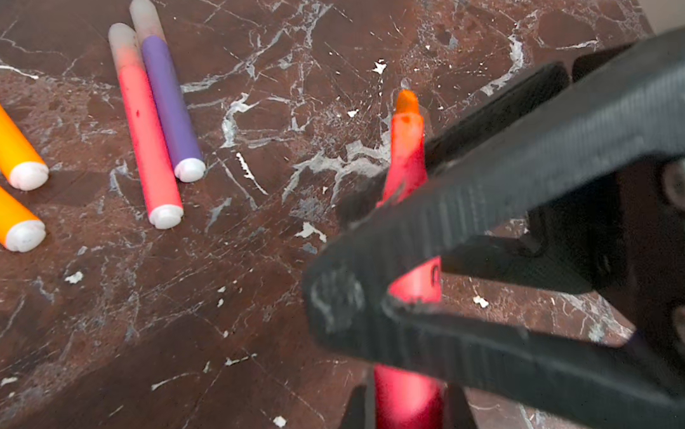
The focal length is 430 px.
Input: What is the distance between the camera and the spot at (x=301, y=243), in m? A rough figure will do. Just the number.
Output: 0.25
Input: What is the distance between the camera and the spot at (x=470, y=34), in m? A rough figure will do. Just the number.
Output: 0.35
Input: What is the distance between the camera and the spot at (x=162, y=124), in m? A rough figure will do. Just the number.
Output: 0.26
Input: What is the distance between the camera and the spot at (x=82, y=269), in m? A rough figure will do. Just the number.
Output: 0.23
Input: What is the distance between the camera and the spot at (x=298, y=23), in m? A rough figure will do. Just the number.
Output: 0.33
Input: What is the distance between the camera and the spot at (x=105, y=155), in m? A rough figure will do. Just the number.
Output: 0.26
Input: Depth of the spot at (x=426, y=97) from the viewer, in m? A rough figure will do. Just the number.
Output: 0.31
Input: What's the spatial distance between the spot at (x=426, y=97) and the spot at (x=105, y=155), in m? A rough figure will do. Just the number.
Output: 0.20
